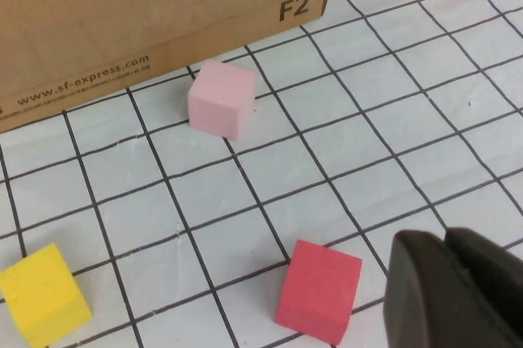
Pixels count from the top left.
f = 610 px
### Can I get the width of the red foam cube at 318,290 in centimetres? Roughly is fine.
roughly 4 centimeters

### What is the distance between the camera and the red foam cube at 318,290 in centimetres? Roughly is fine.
It's about 32 centimeters away.

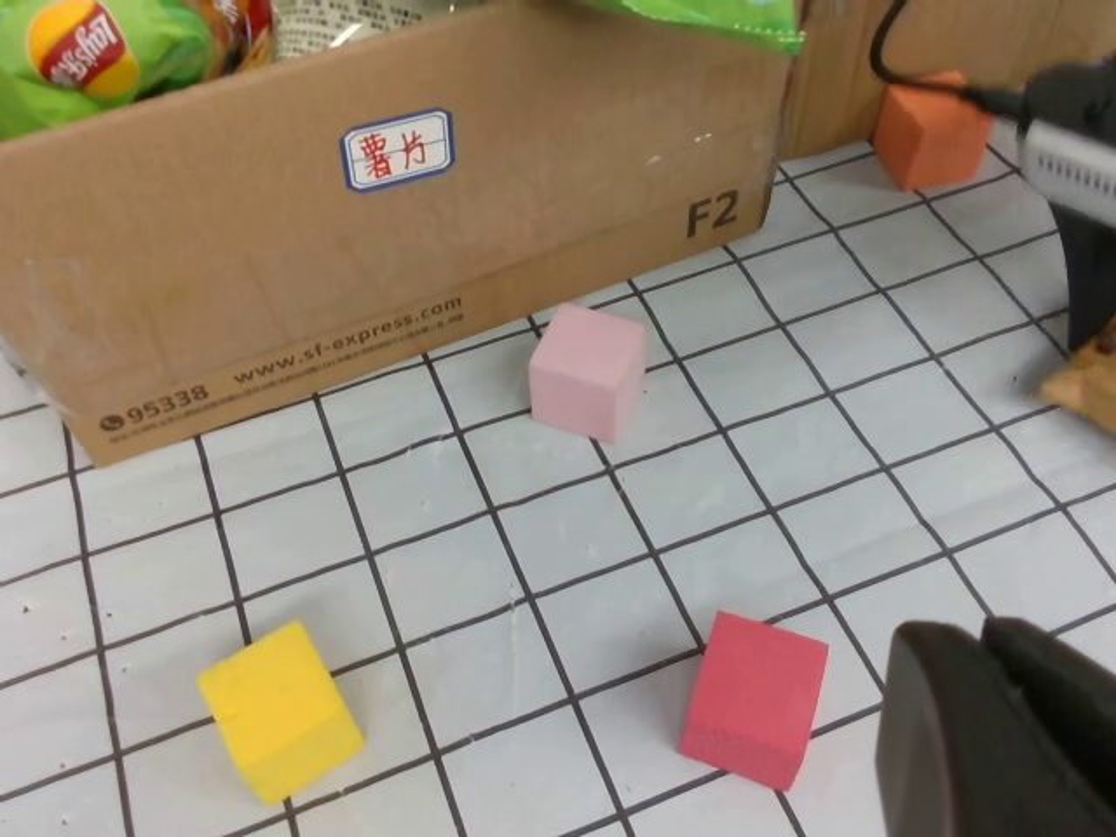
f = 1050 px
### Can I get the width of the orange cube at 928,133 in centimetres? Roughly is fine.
roughly 5 centimeters

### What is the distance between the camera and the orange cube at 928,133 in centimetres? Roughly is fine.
It's about 47 centimeters away.

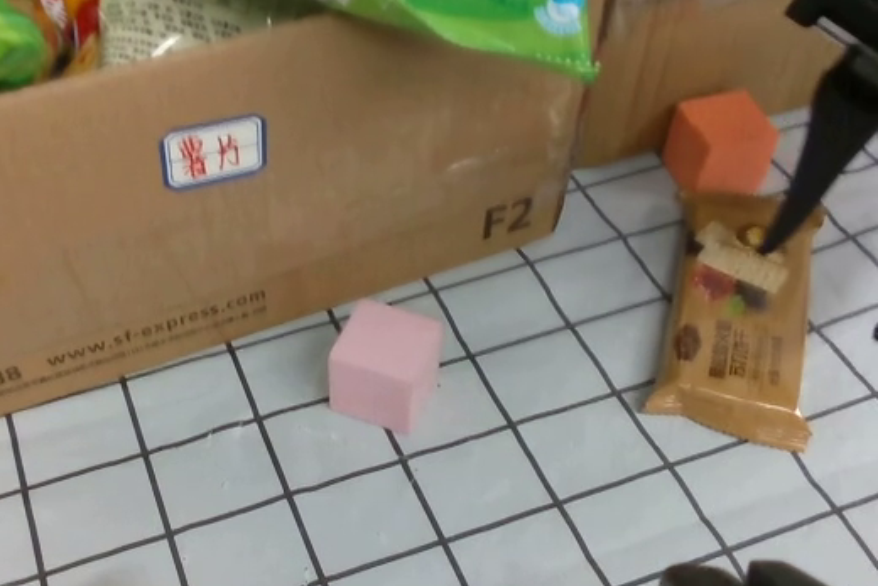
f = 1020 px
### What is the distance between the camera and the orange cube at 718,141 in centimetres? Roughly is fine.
It's about 48 centimeters away.

